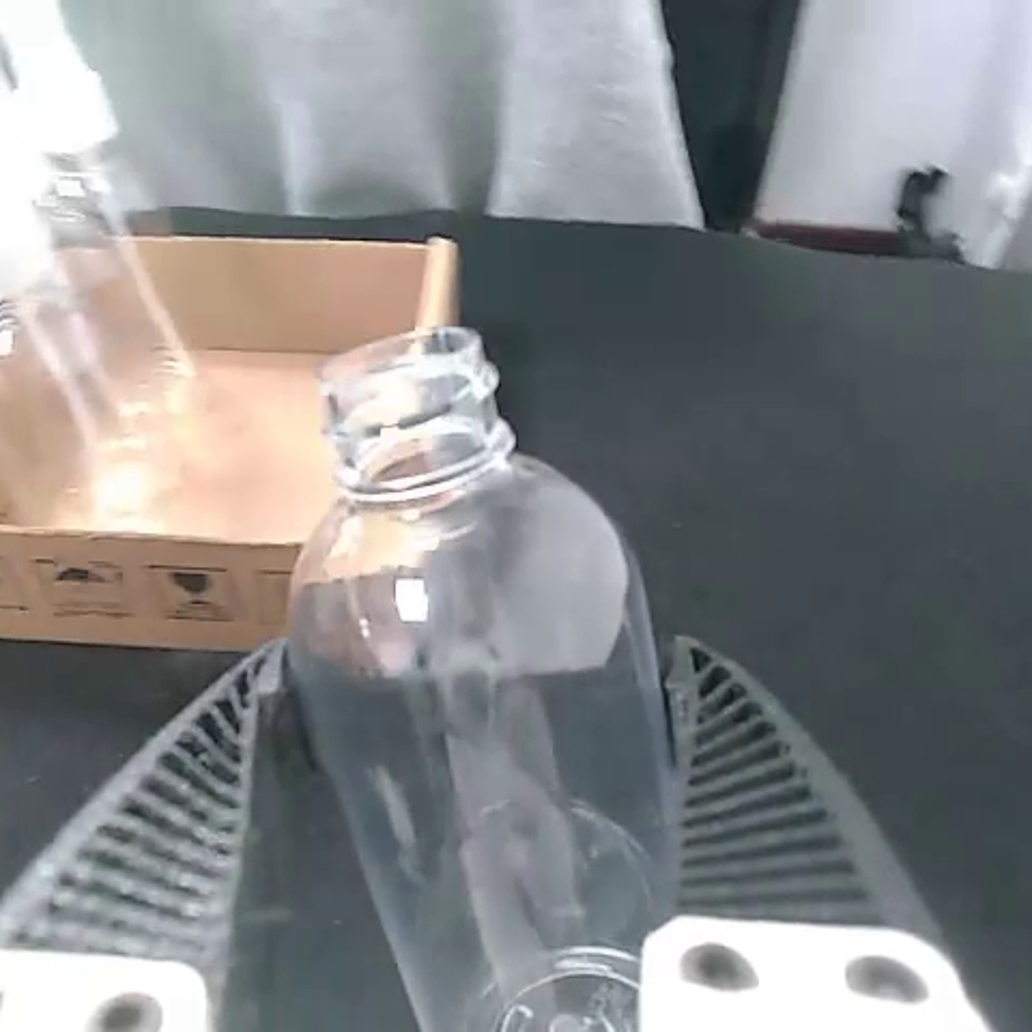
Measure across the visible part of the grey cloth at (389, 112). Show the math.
Physical span ≈ 23.7 cm
Endpoints: (119, 112), (676, 112)
Span in pixels = 676 − 119 = 557 px
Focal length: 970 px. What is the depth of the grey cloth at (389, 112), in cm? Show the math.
Distance = focal length × physical span ÷ span in pixels = 970 × 23.7 ÷ 557 = 41.3 cm
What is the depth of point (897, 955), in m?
0.08
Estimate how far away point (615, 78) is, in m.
0.36
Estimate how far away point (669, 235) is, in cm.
42.1
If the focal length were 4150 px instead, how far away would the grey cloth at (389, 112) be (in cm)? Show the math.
Distance = focal length × physical span ÷ span in pixels = 4150 × 23.7 ÷ 557 = 176.6 cm
